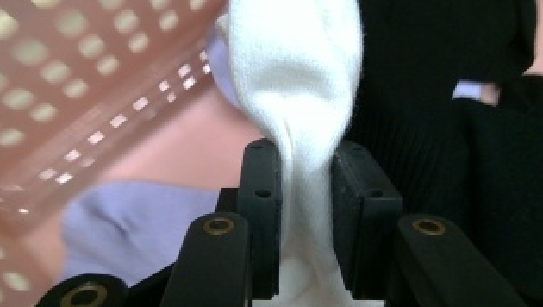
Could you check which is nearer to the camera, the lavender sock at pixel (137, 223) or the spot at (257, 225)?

The spot at (257, 225) is in front.

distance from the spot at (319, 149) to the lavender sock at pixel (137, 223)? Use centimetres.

It comes to 9.2 cm.

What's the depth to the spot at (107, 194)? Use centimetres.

The camera is 15.6 cm from the spot at (107, 194).

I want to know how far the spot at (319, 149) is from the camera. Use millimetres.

The camera is 106 mm from the spot at (319, 149).

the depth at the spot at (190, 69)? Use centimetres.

Roughly 17.1 cm from the viewpoint.

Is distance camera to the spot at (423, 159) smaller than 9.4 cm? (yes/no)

no

